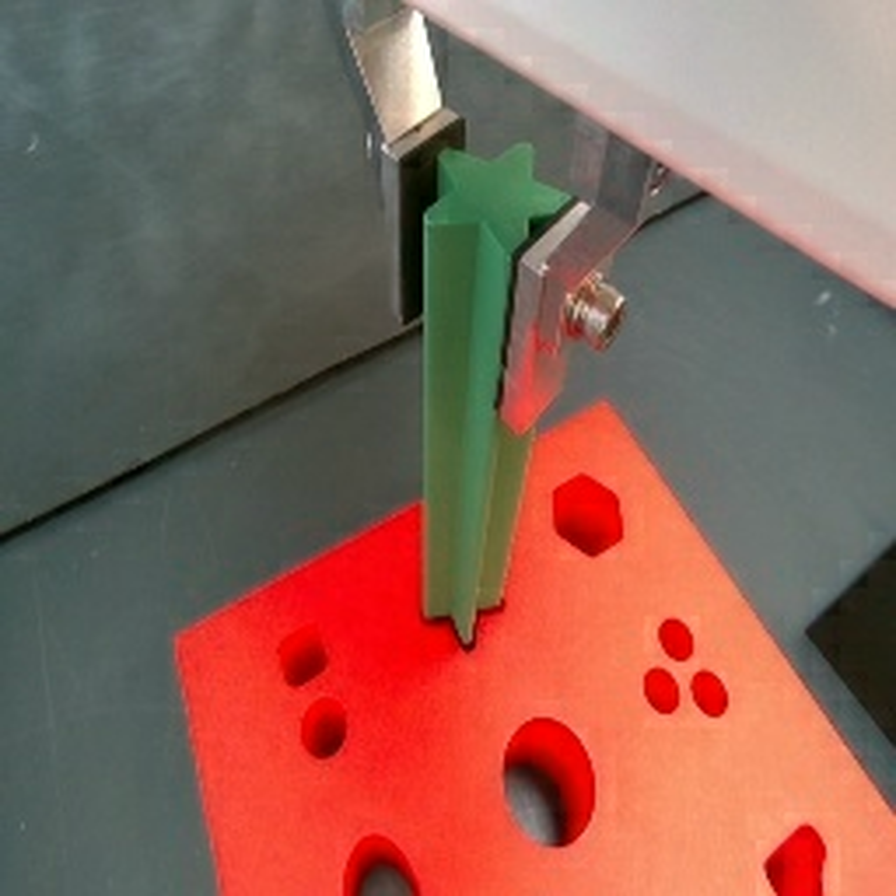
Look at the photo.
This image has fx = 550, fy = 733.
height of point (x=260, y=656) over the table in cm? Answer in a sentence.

Its height is 4.9 centimetres.

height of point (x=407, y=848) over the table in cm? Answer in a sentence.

It's 4.9 centimetres up.

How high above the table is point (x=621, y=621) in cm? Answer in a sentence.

It's 4.9 centimetres up.

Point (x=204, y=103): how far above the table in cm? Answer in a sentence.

It's 11.0 centimetres up.

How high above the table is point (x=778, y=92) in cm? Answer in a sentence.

Its height is 24.0 centimetres.

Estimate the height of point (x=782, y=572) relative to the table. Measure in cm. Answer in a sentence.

It's 0.0 centimetres up.

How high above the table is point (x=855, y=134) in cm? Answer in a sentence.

It's 23.9 centimetres up.

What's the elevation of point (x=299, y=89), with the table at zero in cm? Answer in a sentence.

It's 10.5 centimetres up.

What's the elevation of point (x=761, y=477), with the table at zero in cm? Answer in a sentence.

Its height is 0.0 centimetres.

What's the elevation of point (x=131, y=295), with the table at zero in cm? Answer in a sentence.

It's 5.9 centimetres up.

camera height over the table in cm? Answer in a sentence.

It's 26.9 centimetres up.

